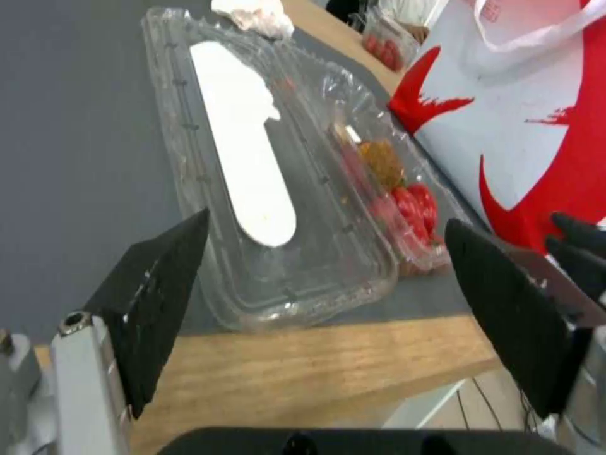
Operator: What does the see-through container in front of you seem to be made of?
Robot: Clear plastic
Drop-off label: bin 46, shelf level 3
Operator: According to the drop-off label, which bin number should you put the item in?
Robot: The item should go in bin 46.
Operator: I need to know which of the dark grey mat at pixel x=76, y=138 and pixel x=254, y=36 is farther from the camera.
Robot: pixel x=254, y=36
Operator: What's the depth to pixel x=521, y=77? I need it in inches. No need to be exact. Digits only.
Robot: 12
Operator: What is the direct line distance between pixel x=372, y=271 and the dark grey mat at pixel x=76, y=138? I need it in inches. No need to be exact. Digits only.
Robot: 6
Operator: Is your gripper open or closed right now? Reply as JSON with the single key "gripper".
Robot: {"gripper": "open"}
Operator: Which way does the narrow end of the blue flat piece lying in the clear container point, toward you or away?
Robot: That flat piece is white, not blue.
